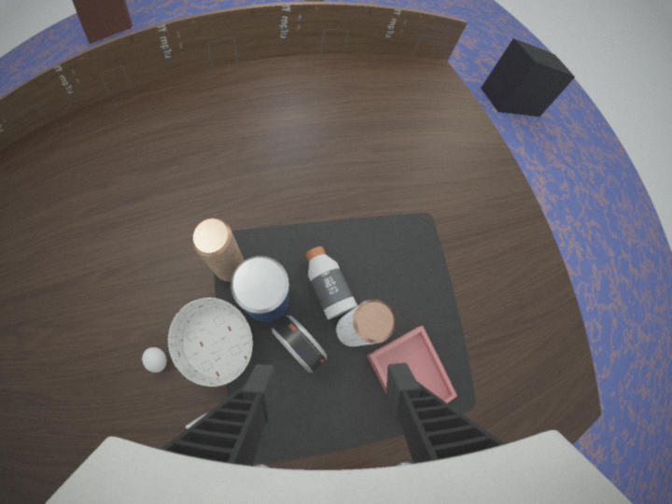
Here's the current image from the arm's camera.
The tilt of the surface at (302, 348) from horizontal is 11 deg.
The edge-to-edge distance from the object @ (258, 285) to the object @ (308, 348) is 0.3 inches.
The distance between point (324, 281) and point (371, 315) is 4.6 inches.
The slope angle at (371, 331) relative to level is 0 deg.
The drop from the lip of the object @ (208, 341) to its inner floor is 1.6 inches.
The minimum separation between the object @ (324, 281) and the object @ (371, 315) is 0.2 inches.
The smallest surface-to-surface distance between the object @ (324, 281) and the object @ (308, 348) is 1.6 inches.
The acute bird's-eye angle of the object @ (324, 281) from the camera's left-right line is 65 deg.
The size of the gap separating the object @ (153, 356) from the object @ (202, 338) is 1.0 inches.
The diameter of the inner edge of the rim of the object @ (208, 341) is 5.0 inches.
